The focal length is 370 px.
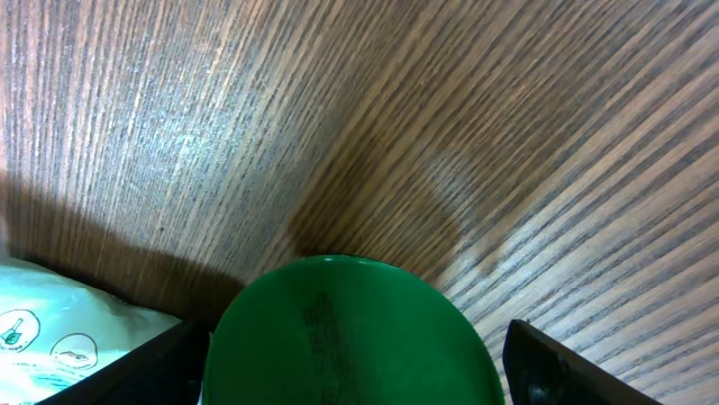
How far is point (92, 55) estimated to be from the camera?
0.286 ft

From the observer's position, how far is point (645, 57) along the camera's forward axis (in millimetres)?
71

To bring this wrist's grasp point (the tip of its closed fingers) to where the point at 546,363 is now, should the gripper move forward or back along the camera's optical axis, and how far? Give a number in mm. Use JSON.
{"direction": "back", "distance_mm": 23}

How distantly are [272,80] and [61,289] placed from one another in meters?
0.095

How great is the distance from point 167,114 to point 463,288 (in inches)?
3.76

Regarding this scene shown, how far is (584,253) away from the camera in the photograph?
9.7 cm

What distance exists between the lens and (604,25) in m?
0.069

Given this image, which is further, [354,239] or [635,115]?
[354,239]

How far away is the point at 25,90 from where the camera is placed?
0.095 meters

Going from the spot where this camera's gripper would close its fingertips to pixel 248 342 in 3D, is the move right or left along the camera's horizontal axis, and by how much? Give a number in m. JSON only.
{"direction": "left", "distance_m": 0.024}

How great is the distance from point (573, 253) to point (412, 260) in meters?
0.043

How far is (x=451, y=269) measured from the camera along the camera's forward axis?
0.349ft

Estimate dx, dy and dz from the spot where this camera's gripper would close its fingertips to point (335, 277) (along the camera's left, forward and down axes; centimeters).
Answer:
(0.5, 0.1, -1.5)

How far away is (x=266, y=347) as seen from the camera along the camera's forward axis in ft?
0.266

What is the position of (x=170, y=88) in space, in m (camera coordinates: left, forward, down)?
(0.046, 0.089, -0.028)

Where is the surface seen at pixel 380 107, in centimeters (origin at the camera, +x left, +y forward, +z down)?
(-0.6, 8.4, -2.2)

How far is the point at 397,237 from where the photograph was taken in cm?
10.3

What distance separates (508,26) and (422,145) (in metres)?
0.030

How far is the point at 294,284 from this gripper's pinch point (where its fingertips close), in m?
0.021

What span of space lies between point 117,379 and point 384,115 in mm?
73

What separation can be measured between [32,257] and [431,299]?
14.2 cm

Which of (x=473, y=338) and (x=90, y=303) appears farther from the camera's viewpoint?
(x=90, y=303)

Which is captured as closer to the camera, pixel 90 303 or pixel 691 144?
pixel 691 144

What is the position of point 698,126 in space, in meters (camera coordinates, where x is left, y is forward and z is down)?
(-0.072, 0.076, -0.016)

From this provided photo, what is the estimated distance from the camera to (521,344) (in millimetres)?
82
